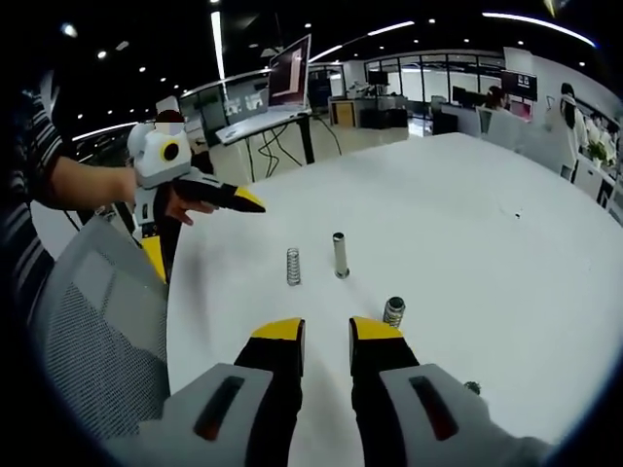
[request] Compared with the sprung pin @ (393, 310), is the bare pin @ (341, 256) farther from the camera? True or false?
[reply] true
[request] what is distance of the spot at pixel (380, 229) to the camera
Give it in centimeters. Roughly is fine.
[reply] 30 centimeters
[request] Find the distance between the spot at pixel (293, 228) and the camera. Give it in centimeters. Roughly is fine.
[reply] 33 centimeters
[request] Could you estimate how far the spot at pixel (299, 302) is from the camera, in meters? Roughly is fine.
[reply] 0.22 meters
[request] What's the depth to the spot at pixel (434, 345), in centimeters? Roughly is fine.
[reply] 15 centimeters
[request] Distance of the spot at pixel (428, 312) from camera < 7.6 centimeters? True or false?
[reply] false
